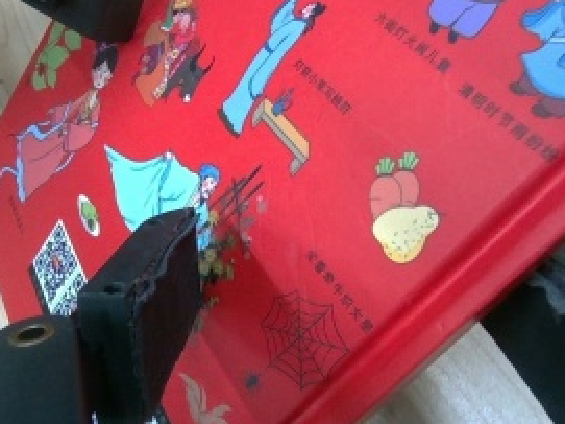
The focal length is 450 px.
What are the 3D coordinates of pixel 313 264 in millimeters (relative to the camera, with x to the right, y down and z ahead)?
(6, 9, 78)

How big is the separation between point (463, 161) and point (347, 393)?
0.132 ft

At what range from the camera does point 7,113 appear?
0.189 meters

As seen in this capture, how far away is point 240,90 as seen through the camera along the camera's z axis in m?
0.095

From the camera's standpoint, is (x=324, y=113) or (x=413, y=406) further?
(x=413, y=406)

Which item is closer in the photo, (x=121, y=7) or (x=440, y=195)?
(x=440, y=195)

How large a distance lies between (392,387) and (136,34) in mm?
126

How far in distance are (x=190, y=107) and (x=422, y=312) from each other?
8.1cm

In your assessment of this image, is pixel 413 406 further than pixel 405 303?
Yes

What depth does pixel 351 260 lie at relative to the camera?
0.242ft

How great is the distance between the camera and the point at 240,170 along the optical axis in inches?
4.00

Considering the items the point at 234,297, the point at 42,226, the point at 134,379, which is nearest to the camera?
the point at 134,379

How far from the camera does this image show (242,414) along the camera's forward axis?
0.082 metres

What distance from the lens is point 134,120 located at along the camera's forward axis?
13.7 cm

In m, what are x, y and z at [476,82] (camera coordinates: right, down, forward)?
(0.029, -0.019, 0.066)

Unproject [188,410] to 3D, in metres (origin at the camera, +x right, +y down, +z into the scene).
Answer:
(-0.019, 0.040, 0.091)

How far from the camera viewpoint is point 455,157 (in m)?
0.066

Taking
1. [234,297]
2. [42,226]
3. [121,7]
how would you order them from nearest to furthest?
[234,297] → [121,7] → [42,226]

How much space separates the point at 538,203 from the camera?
59 millimetres

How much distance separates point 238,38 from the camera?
0.321 feet

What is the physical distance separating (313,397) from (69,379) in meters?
0.038

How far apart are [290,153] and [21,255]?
0.422 ft

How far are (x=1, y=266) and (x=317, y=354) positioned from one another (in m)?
0.152
